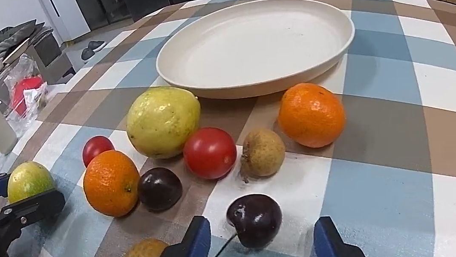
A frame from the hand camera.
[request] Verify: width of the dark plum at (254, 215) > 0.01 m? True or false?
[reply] True
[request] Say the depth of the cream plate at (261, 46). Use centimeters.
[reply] 25.6 cm
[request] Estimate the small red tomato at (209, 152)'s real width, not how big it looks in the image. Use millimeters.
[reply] 31 mm
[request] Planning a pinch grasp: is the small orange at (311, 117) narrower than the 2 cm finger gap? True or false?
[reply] False
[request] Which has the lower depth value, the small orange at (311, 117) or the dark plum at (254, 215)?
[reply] The dark plum
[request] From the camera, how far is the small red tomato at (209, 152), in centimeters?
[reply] 14.6 cm
